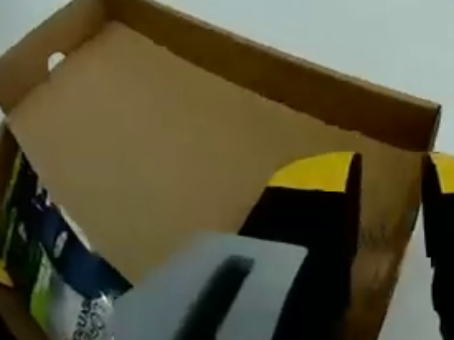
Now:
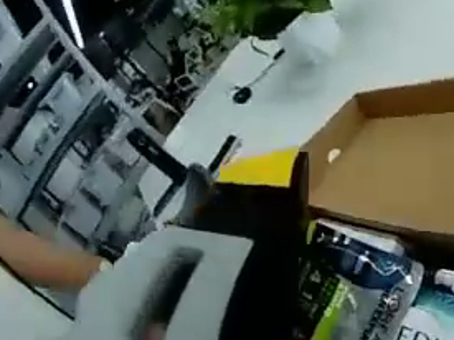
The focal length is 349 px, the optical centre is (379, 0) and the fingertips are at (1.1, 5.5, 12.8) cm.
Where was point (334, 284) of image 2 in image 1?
[39, 254]
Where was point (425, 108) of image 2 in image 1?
[169, 41]
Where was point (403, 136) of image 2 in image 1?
[141, 66]
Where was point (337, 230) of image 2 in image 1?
[39, 179]
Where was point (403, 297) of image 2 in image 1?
[106, 319]
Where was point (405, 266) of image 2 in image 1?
[99, 282]
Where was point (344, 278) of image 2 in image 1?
[45, 252]
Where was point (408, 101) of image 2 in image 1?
[152, 22]
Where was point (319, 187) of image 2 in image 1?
[19, 105]
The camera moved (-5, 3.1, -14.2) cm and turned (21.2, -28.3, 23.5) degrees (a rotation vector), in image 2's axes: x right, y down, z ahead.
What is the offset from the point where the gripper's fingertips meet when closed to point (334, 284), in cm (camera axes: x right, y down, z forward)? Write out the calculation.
Match in image 1: (39, 254)
Lens distortion: too large to triangulate
Estimated depth ≈ 23.4 cm
Right of the camera ≈ -4.0 cm
Down from the camera ≈ 25.5 cm
Offset = (right, down, depth) − fingertips = (-4.0, 25.5, 23.4) − (1.1, 5.5, 12.8) = (-5.1, 20.0, 10.6) cm
Between the fingers? no
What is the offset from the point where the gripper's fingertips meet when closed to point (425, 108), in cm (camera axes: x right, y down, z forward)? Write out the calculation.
Match in image 1: (169, 41)
Lens distortion: large, but it mostly cancels out here
Without the rotation = (169, 41) rotated by (-21.2, 28.3, -23.5) degrees = (405, 217)
Disparity in y = 217 − 108 = 109 px
Pixels from centre = 217 − 0 = 217 px
Depth = (focal length × move down − pixels from centre × move ahead) ÷ disparity = (349 × 3.1 − 217 × (-14.2)) ÷ 109 = (1081.9 − (-3081.4)) ÷ 109 = 4163.3 ÷ 109 = 38.2 cm
Right of the camera ≈ 5.2 cm
Down from the camera ≈ 12.3 cm
Offset = (right, down, depth) − fingertips = (5.2, 12.3, 38.2) − (1.1, 5.5, 12.8) = (4.1, 6.8, 25.4) cm
Between the fingers? no
